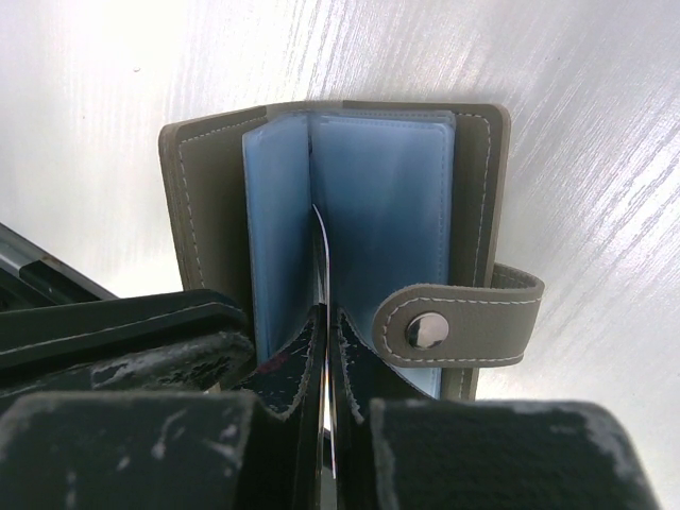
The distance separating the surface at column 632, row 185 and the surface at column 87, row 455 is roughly 141 millimeters.
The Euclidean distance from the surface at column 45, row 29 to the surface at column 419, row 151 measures 182 millimeters.
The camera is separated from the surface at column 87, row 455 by 31 millimeters.
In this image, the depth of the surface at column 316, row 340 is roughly 108 millimeters.
